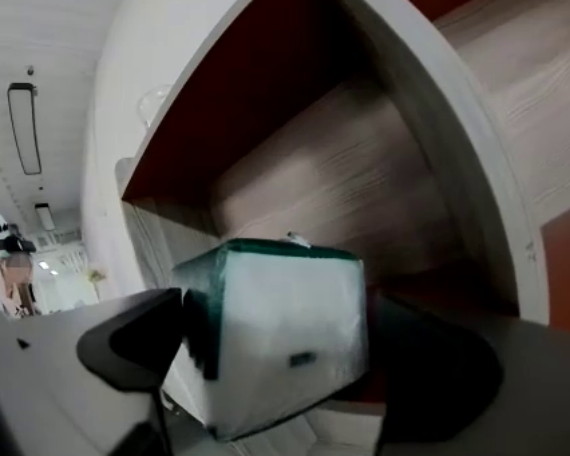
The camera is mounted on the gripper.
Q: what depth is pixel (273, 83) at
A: Approximately 13 cm.
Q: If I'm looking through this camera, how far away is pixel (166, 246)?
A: It's about 25 cm away.
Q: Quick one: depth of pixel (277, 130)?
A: Its depth is about 22 cm.
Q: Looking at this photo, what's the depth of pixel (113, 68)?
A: Maybe 60 cm.
